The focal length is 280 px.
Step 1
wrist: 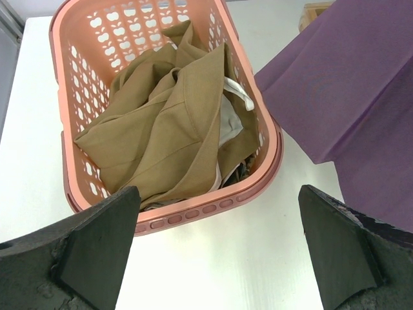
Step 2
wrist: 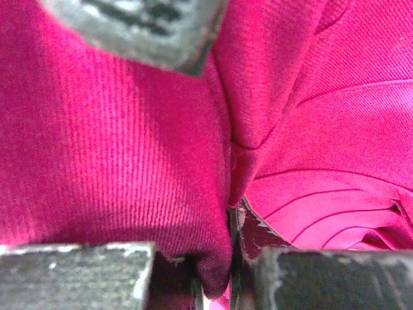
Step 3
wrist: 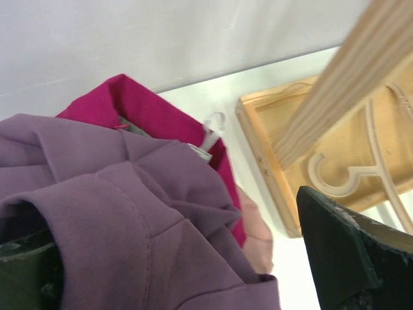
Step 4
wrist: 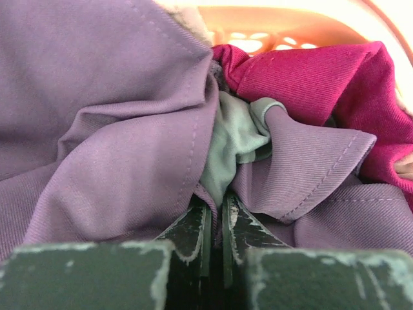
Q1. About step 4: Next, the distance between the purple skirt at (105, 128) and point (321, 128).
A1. 8.4 centimetres

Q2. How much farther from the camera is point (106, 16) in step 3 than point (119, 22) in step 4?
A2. 23.9 centimetres

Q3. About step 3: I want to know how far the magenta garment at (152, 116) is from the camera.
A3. 27.5 centimetres

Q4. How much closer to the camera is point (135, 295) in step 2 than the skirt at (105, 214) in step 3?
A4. 7.7 centimetres

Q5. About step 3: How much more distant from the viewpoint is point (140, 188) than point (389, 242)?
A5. 6.7 centimetres

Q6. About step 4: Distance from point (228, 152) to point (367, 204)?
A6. 5.8 centimetres

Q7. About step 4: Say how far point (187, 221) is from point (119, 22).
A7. 7.3 centimetres

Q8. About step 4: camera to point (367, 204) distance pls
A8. 10.4 centimetres

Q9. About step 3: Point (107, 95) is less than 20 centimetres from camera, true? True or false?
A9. False

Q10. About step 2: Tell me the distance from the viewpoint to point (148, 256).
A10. 3.4 centimetres

